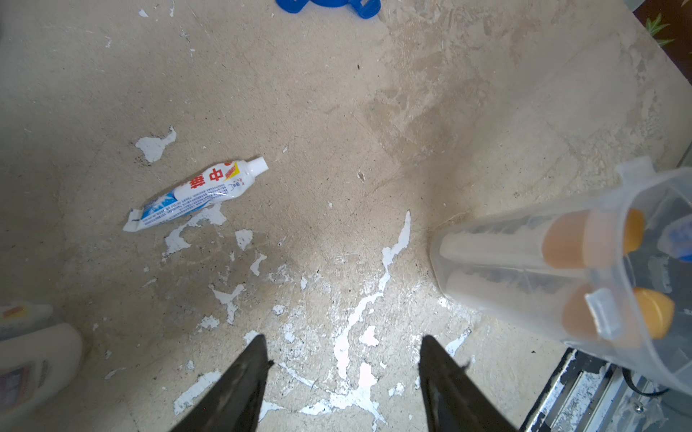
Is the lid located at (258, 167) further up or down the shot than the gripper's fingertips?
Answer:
The lid located at (258, 167) is further up in the shot.
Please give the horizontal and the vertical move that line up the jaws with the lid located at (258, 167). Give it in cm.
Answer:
Correction is 6.9 cm left and 3.1 cm up.
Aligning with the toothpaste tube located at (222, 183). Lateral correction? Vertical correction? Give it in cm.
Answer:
The move is 9.4 cm left and 2.3 cm up.
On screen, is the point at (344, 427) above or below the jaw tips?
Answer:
The point at (344, 427) appears below the jaw tips in the picture.
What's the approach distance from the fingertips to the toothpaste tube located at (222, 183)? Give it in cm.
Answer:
The toothpaste tube located at (222, 183): 11.4 cm.
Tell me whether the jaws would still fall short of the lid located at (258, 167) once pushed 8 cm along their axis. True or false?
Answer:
True.
